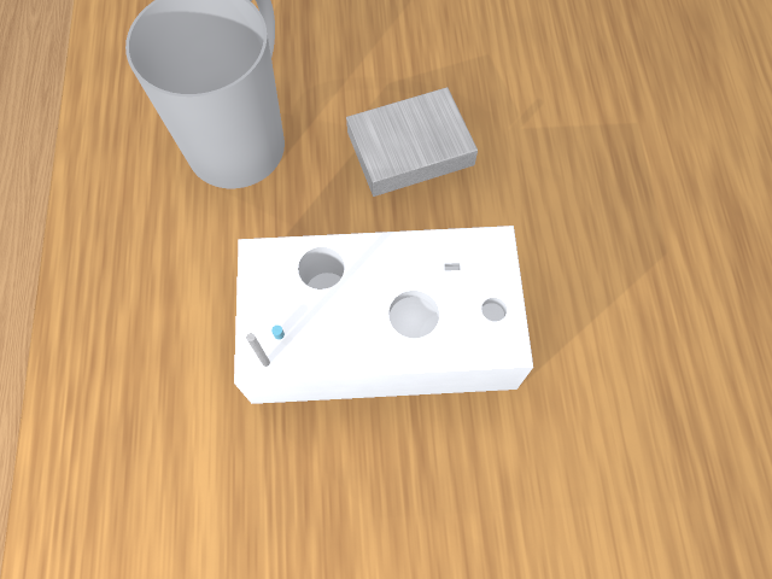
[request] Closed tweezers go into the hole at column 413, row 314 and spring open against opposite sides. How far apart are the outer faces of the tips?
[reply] 0.031 m
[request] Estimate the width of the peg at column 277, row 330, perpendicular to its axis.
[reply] 0.006 m
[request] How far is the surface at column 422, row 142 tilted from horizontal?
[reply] 0 deg
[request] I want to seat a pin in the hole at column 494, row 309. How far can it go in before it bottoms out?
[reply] 0.009 m
